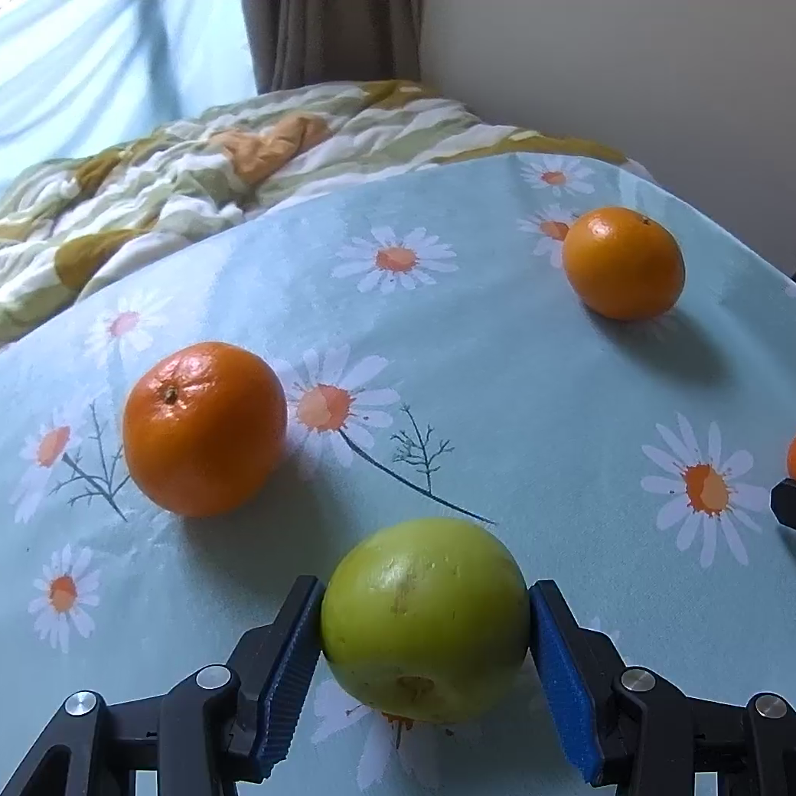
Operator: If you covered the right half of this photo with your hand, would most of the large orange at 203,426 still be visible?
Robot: yes
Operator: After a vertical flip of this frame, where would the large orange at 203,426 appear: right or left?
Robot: left
